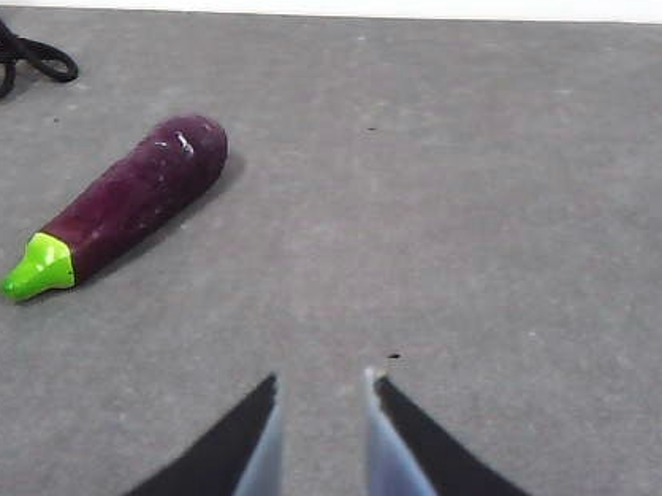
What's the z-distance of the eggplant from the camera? 385 mm
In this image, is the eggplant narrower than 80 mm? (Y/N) Y
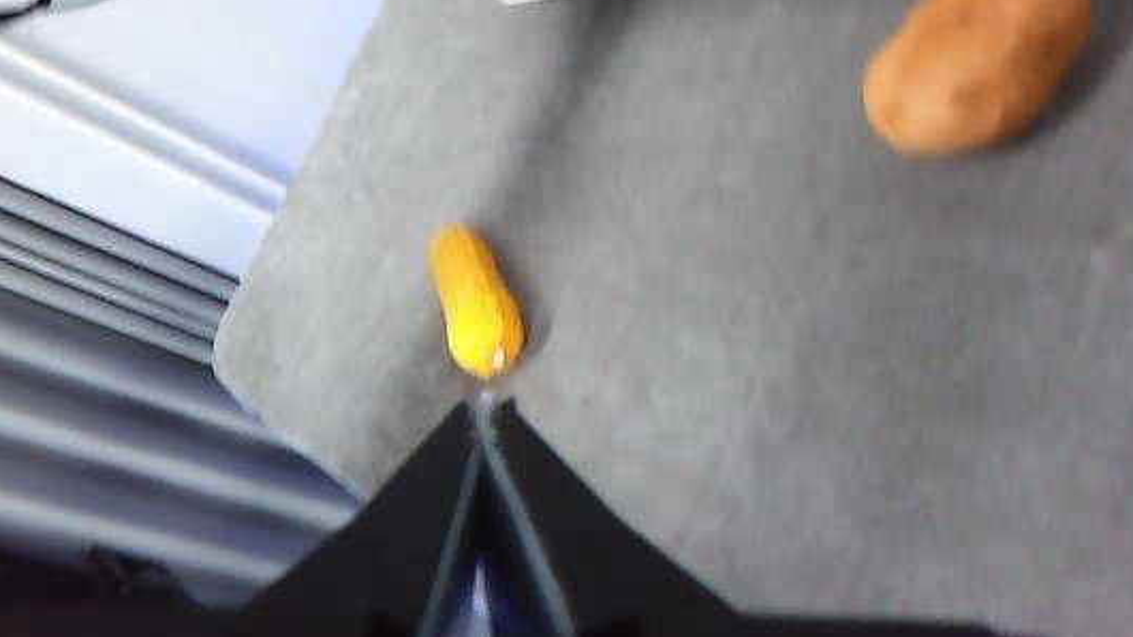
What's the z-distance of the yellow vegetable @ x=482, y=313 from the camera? 566 mm
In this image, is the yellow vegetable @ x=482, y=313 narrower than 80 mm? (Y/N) Y
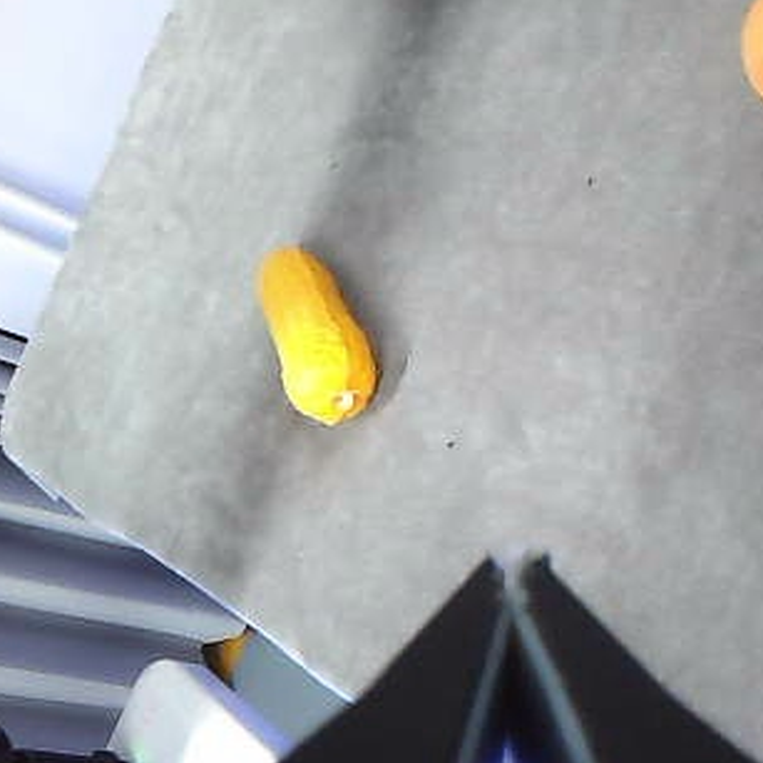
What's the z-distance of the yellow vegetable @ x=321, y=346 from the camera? 549 mm
